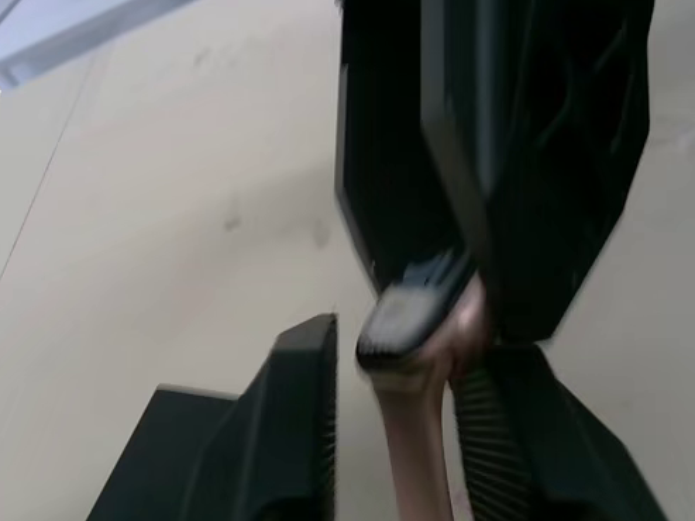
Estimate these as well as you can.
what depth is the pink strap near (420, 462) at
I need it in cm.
around 8.2 cm
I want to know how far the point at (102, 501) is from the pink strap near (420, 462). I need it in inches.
around 5.2 in
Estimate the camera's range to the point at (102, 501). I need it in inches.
around 6.7 in
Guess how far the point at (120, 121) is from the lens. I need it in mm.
around 419 mm
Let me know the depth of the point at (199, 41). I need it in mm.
around 474 mm
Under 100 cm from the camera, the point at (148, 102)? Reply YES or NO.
YES
